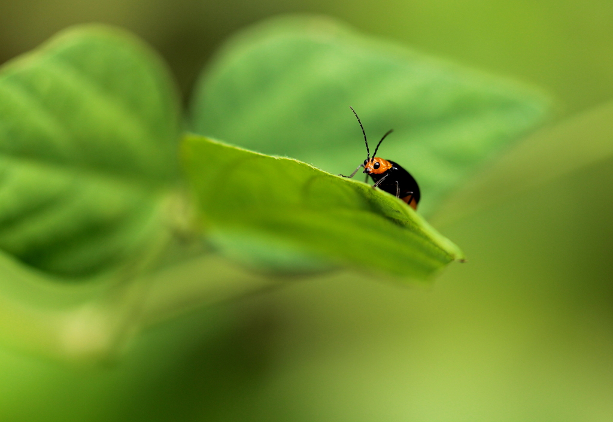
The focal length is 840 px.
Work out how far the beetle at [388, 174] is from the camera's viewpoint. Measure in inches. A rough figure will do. 3 in.
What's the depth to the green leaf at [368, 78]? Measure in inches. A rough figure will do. 3 in.
